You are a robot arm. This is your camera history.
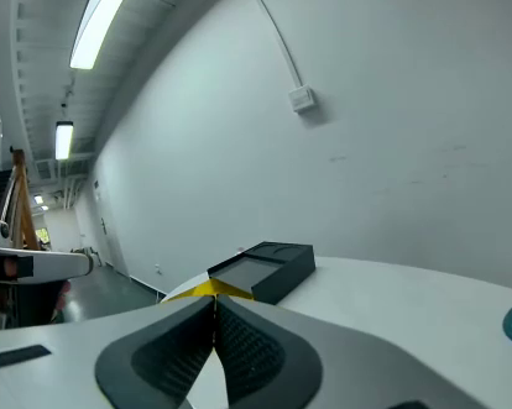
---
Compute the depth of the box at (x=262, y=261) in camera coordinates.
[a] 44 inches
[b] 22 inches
b
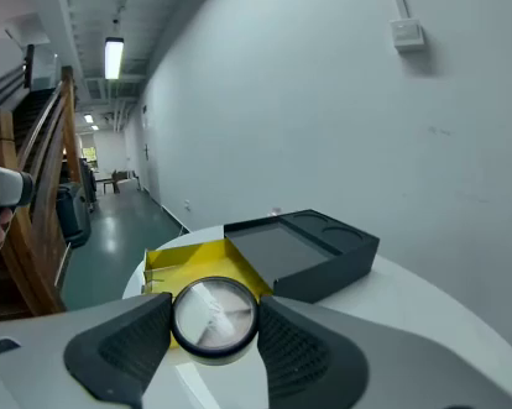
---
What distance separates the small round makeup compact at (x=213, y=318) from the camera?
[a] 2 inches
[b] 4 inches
b
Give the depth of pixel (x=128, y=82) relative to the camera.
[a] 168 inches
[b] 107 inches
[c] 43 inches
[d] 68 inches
b
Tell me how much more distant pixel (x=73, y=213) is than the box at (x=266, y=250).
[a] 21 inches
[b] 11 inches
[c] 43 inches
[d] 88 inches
c
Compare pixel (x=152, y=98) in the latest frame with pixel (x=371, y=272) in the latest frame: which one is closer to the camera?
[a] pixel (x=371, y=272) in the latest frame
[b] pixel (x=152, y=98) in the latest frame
a
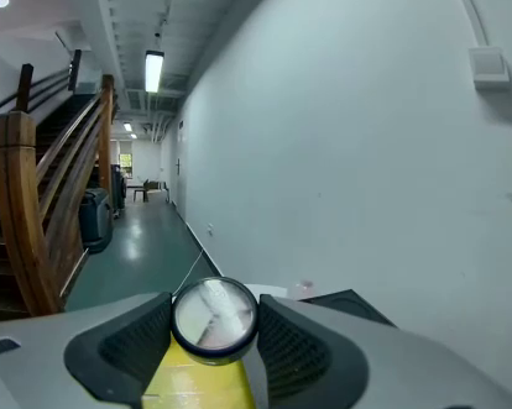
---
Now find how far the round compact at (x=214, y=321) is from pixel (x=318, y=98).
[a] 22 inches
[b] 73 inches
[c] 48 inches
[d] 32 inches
d
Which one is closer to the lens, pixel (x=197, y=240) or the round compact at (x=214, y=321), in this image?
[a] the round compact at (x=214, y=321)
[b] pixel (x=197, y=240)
a
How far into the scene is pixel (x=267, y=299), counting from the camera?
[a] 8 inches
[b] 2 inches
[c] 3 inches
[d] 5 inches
c
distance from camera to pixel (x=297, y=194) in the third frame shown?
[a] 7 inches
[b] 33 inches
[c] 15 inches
b
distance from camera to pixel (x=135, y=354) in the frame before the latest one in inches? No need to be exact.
2 inches.
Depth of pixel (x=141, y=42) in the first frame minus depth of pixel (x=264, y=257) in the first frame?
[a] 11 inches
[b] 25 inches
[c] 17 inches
b
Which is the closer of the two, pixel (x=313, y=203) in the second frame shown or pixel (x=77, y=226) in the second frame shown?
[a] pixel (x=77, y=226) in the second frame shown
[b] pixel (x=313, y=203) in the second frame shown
b
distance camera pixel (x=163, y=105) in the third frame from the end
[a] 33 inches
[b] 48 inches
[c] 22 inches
b
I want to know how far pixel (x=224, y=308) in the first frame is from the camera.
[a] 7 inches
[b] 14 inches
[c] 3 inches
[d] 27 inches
c
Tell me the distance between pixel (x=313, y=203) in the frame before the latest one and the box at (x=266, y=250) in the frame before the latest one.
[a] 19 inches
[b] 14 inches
a
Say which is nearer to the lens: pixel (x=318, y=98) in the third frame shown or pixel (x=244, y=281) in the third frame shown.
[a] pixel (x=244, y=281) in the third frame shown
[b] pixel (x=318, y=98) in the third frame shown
b
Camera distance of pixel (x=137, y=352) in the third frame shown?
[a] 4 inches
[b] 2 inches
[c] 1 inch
b
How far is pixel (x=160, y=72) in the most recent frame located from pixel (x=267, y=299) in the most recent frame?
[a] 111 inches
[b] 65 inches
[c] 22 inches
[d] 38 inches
a
